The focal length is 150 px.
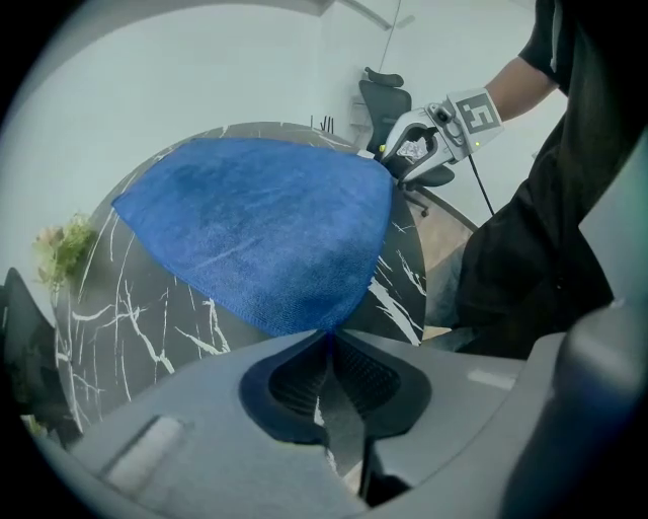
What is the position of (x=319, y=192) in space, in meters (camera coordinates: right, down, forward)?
(-0.009, -0.081, 0.187)

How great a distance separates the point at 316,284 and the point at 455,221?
187.2 cm

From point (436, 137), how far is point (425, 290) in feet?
0.794

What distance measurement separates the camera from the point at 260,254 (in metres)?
0.135

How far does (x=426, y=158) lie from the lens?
7.78 inches

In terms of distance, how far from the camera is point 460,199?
1.247 meters

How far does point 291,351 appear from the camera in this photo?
0.249 feet

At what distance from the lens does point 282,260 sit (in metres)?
0.135

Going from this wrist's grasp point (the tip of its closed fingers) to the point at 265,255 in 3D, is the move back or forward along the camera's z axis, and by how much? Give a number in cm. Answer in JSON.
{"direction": "forward", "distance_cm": 2.5}

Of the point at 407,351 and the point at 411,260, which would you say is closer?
the point at 407,351

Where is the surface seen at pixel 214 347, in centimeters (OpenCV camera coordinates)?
(-8.7, 7.1, 9.2)

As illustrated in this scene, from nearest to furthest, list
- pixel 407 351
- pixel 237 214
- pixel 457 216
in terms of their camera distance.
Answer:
1. pixel 407 351
2. pixel 237 214
3. pixel 457 216

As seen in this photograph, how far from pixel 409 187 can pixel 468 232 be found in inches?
37.56

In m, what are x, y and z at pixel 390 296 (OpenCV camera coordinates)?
(0.056, 0.036, 0.127)

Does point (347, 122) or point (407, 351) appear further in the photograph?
point (347, 122)

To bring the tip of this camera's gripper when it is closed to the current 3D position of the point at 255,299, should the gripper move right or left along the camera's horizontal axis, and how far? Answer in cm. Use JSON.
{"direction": "left", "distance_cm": 6.6}

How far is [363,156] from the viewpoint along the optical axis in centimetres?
25.5

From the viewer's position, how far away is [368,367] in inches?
2.71

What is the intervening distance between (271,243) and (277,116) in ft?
3.739

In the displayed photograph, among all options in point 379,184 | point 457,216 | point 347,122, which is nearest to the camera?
point 379,184

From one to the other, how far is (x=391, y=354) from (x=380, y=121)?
4.340 feet

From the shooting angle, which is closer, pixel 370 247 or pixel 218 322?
pixel 218 322

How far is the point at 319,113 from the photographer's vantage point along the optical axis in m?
0.916

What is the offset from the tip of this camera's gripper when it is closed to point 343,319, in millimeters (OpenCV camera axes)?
(6, 1, 14)

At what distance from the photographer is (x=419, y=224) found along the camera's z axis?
4.003 ft

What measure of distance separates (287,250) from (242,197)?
10.4 centimetres

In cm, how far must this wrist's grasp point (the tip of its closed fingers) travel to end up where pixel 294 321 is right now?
3.6
